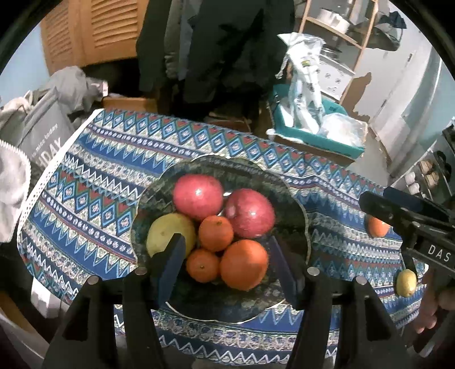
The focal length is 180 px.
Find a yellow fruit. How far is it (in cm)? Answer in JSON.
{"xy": [168, 224], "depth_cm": 20.0}
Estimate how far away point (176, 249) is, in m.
0.099
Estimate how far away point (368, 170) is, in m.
1.002
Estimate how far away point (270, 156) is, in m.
0.341
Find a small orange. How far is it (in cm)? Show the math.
Position in the image: (215, 230)
Edges: (212, 215), (219, 251)
Size in pixels = sqrt((219 - 212)^2 + (251 - 215)^2) = 37 px
Actual size ≈ 4.6 cm
Distance = focal length * actual size / size in pixels = 180 * 4.6 / 37 = 22.4 cm
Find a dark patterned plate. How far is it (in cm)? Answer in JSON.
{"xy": [202, 301], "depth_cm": 20.3}
